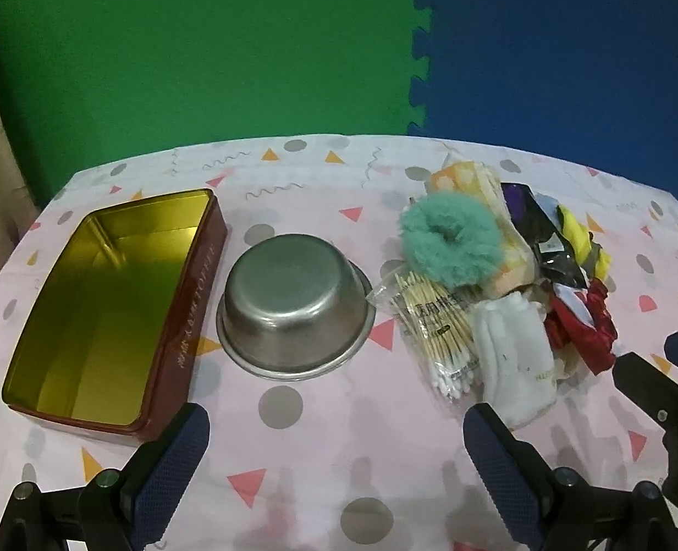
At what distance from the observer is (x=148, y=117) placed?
1.461ft

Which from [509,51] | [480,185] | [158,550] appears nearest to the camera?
[158,550]

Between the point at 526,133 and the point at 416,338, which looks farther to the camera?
the point at 526,133

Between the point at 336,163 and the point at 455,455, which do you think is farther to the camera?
the point at 336,163

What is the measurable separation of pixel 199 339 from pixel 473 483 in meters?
0.230

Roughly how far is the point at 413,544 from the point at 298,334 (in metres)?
0.157

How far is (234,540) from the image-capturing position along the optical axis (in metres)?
0.153

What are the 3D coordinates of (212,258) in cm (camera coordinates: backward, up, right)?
(-29.4, 1.7, -11.5)

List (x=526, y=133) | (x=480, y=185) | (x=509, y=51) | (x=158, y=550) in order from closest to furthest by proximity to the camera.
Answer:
(x=158, y=550) < (x=480, y=185) < (x=509, y=51) < (x=526, y=133)

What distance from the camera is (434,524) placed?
0.158m

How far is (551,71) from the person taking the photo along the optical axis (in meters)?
0.341

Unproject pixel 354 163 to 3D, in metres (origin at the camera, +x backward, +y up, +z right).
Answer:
(-0.408, 0.141, 0.020)

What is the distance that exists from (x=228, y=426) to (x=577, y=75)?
0.587m

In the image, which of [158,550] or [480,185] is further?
[480,185]

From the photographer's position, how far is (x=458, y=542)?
149 millimetres

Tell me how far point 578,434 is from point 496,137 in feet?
1.355

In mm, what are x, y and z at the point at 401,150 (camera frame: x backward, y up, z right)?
(-424, 167, 82)

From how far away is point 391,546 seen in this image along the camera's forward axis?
0.495ft

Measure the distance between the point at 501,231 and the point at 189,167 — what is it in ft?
1.331

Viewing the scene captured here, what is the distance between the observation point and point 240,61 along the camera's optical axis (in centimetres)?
38.9

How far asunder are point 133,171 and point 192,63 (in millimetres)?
192

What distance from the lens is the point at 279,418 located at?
0.211 m

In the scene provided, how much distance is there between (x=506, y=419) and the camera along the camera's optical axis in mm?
181
